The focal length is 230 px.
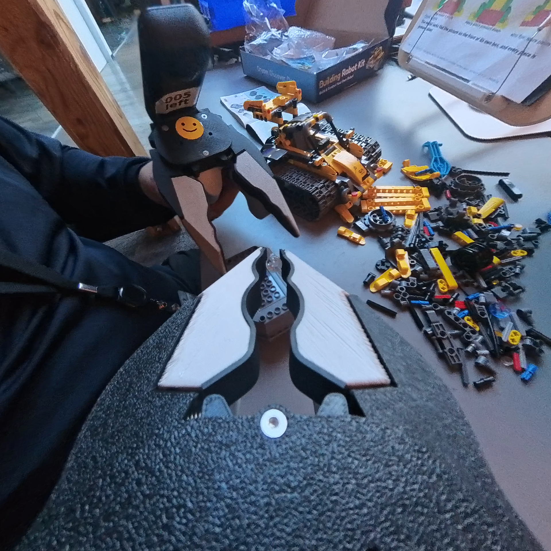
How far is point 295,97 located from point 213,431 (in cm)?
40.0

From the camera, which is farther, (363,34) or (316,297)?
(363,34)

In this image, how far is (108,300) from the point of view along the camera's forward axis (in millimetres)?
240

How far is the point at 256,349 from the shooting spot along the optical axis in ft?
0.247

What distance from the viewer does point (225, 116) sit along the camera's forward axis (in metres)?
0.559

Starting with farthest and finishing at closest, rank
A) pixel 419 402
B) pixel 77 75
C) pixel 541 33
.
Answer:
pixel 77 75 > pixel 541 33 > pixel 419 402

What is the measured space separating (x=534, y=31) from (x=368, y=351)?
499 mm

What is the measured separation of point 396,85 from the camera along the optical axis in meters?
0.543

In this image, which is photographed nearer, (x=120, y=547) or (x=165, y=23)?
(x=120, y=547)

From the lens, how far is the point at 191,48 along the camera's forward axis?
15.4cm

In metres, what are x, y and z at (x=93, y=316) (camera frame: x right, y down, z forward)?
(-0.177, 0.039, 0.225)

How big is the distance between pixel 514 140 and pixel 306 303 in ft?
1.739

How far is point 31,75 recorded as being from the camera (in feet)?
2.449

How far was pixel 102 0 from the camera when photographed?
13.919ft

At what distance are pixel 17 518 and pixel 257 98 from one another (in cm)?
75.9

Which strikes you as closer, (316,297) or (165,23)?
(316,297)

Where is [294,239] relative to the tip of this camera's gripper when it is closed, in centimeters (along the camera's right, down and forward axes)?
(2.6, -3.6, 16.3)

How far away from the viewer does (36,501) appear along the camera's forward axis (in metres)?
0.175

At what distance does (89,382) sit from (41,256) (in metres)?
0.128

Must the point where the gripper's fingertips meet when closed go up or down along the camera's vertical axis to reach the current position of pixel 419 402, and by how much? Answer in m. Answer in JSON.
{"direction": "down", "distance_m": 0.047}

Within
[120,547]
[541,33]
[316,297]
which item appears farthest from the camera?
[541,33]

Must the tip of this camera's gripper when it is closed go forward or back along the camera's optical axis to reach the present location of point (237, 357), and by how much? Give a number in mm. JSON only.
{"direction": "back", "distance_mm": 82}

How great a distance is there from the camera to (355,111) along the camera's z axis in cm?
49.6

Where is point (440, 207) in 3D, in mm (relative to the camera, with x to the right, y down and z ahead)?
(219, -90, 306)

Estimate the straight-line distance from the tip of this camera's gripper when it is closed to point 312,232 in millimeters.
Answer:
181

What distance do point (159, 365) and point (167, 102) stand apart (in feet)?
0.750

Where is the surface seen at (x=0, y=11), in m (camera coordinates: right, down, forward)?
(-0.758, -0.726, 0.636)
